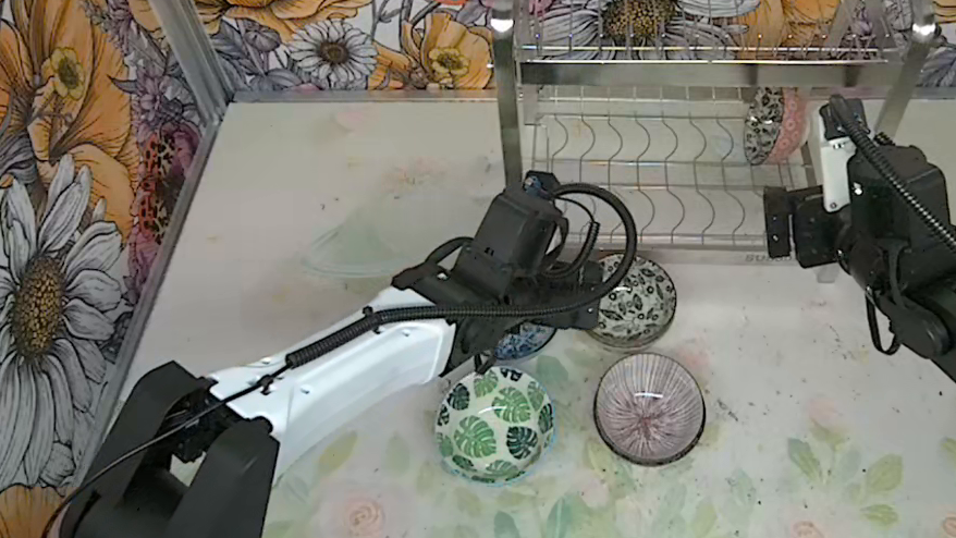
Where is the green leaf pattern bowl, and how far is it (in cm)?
(494, 424), 88.0 cm
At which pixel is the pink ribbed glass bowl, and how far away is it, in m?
(650, 408), 0.898 m
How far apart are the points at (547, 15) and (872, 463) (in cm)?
69.6
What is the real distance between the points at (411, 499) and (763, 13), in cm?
75.4
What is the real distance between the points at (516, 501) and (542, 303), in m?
0.231
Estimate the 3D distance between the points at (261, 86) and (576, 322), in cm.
70.8
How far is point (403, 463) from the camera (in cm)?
88.3
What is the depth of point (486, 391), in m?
0.879
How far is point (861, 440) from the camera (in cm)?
90.6
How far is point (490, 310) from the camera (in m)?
0.648
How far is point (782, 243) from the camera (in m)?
0.762
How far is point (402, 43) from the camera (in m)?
1.195
